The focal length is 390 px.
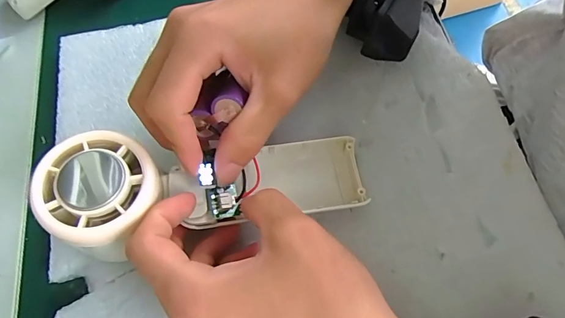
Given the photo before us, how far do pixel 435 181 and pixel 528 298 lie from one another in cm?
7.4

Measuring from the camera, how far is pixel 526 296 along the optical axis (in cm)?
20.0

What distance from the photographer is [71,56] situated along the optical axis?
0.913 feet

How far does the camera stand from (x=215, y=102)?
0.194m

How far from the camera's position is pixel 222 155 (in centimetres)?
19.6

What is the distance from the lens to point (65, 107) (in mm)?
266

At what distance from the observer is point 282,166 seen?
0.229 meters

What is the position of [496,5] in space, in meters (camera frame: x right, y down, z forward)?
(0.667, -0.477, 1.216)

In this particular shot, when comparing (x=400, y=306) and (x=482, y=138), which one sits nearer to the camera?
(x=400, y=306)

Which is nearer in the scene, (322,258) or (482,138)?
(322,258)

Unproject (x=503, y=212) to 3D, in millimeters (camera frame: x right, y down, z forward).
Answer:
(123, 30, 217)

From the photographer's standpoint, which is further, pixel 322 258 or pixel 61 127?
pixel 61 127

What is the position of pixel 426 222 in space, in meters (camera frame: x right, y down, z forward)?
(0.082, 0.036, 0.222)

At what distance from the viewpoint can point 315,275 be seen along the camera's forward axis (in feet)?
0.493

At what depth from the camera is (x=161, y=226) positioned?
0.176 metres

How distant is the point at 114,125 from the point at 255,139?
118mm

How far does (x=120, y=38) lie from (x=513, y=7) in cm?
133.1

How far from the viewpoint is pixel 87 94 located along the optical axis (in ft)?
0.878

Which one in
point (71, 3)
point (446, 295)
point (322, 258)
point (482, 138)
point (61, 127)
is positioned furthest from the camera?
point (71, 3)

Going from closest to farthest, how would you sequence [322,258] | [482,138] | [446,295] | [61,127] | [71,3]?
[322,258], [446,295], [482,138], [61,127], [71,3]

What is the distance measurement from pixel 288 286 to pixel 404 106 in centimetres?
15.1

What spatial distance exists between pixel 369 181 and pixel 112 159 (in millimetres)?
142

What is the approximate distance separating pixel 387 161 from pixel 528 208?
0.261 feet
